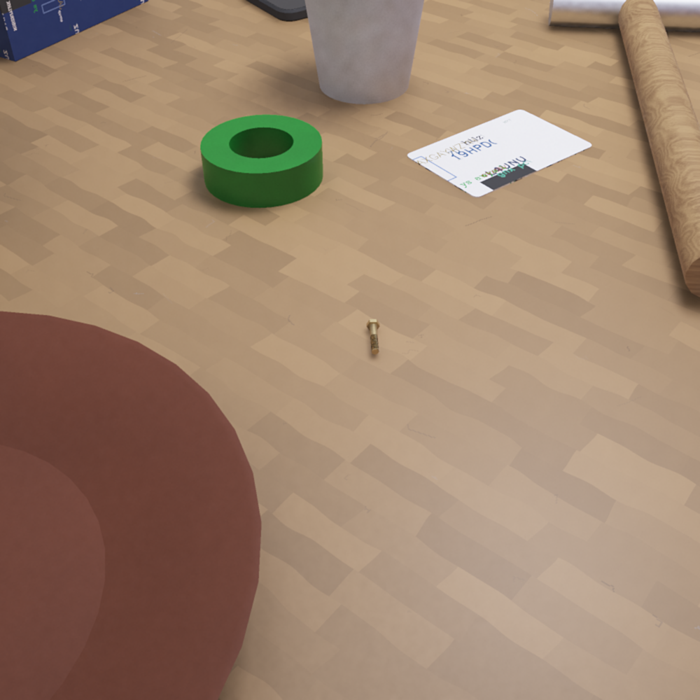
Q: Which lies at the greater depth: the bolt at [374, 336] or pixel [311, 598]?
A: The bolt at [374, 336].
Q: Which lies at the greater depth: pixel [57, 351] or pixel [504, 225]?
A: Pixel [504, 225].
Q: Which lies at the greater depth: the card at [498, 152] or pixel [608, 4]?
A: Pixel [608, 4].
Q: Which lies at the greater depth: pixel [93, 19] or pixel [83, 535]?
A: Pixel [93, 19].
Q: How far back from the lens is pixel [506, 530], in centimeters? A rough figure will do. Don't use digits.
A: Twenty-eight centimetres.
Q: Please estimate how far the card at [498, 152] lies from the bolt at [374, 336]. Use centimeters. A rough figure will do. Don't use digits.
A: Seventeen centimetres.
